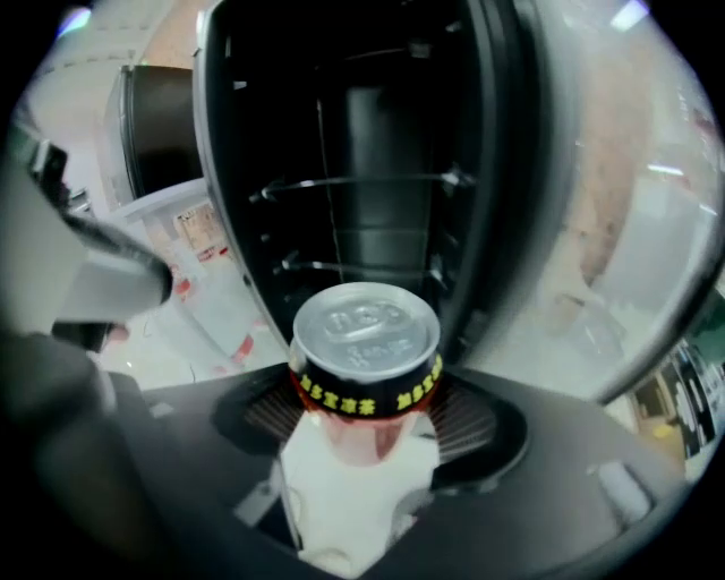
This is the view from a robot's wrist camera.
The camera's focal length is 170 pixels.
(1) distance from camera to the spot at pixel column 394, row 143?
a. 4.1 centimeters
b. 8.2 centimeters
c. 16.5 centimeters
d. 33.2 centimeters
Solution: d
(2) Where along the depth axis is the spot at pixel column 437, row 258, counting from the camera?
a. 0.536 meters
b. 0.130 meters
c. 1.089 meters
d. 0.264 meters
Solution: d
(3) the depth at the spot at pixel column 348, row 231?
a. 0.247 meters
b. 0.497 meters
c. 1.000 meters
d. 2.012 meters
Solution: b
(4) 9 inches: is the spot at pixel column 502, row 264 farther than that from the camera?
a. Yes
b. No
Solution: b
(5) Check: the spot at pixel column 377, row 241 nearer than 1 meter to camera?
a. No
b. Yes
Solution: b
